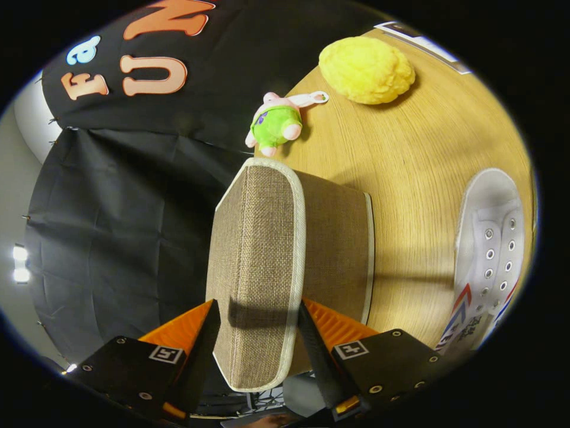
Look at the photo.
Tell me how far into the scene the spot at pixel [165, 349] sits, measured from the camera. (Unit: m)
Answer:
0.053 metres
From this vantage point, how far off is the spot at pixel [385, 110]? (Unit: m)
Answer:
0.248 metres
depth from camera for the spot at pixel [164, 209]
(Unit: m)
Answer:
0.884 metres
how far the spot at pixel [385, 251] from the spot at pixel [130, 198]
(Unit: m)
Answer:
1.112 metres
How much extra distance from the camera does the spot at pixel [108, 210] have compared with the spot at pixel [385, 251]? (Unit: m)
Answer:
0.479 metres
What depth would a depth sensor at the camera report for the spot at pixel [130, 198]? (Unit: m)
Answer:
0.798 metres
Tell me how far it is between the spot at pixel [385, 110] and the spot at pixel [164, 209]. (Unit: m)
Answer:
1.038 metres
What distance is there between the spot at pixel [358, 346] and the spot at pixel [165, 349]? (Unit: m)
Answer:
0.087 metres
